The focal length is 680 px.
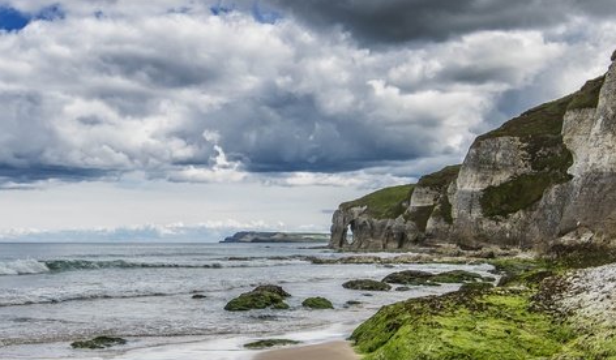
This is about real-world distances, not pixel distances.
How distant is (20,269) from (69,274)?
199 inches

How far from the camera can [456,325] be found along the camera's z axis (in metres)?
12.5

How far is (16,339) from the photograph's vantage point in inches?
739

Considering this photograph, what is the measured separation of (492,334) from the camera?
12006mm

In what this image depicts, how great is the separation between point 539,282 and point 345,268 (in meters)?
46.2

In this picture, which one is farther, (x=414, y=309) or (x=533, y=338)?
(x=414, y=309)

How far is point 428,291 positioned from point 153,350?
65.8 ft

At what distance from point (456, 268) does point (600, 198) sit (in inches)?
483

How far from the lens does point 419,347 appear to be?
38.5 feet

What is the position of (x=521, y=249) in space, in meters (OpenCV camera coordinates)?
(21.16, 7.19, 70.08)

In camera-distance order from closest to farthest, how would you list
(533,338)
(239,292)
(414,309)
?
(533,338)
(414,309)
(239,292)

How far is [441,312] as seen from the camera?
13277 millimetres

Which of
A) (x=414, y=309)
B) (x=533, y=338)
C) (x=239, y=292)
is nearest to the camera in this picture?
(x=533, y=338)

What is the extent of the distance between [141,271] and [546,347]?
4954cm

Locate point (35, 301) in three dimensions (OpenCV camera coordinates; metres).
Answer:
(-12.35, 5.53, 29.61)

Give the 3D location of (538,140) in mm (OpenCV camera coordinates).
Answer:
(25227, -4131, 78765)

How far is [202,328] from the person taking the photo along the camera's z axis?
2167cm

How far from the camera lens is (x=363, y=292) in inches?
1394

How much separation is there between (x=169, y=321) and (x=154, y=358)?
8.13 m

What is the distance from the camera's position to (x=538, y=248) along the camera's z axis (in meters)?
63.1

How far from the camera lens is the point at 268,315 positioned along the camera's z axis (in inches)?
1013
